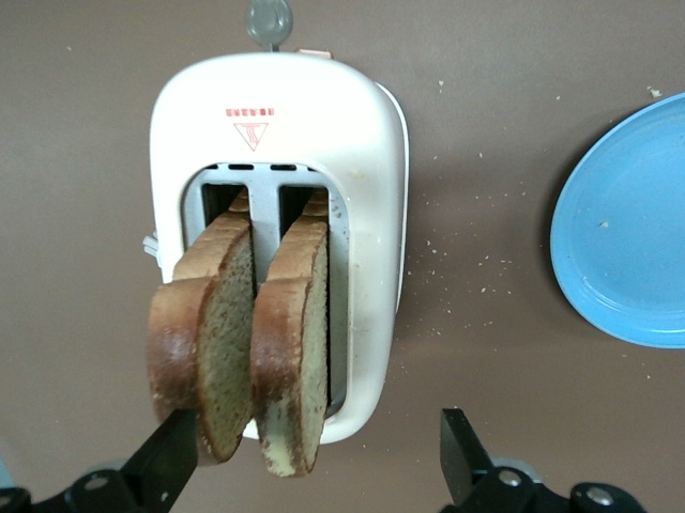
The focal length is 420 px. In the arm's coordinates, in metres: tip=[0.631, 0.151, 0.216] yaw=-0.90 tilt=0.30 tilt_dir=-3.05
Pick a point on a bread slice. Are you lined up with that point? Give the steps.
Bread slice: at (289, 368)
Going straight down, the gripper lands at: (346, 339)
Gap right in the image ~ -0.009 m
Gap up in the image ~ 0.027 m (measured in the arm's xy plane; from this camera angle, the point appears below the landing spot)
Image right, in the arm's axes = (cos(yaw), sin(yaw)) = (cos(-0.90), sin(-0.90)) = (0.622, -0.783)
Image up, in the arm's axes = (-sin(yaw), cos(yaw)) = (0.783, 0.622)
Move = gap right * image right + gap up * image up = -0.009 * (0.622, -0.783) + 0.027 * (0.783, 0.622) = (0.016, 0.024) m
New position = tip + move = (0.631, 0.151) + (0.016, 0.024) = (0.647, 0.175) m
Length of the move = sqrt(0.016**2 + 0.024**2) = 0.029 m
Lined up (within 0.02 m)? 0.029 >= 0.02, so no
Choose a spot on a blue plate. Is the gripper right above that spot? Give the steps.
Blue plate: at (619, 214)
Going straight down, the gripper lands at: (346, 339)
Gap right in the image ~ 0.193 m
Gap up in the image ~ 0.036 m
Image right, in the arm's axes = (cos(yaw), sin(yaw)) = (cos(-0.90), sin(-0.90)) = (0.622, -0.783)
Image up, in the arm's axes = (-sin(yaw), cos(yaw)) = (0.783, 0.622)
Move = gap right * image right + gap up * image up = 0.193 * (0.622, -0.783) + 0.036 * (0.783, 0.622) = (0.148, -0.129) m
New position = tip + move = (0.631, 0.151) + (0.148, -0.129) = (0.779, 0.022) m
Length of the move = sqrt(0.148**2 + (-0.129)**2) = 0.196 m
Lined up (within 0.02 m)? 0.196 >= 0.02, so no
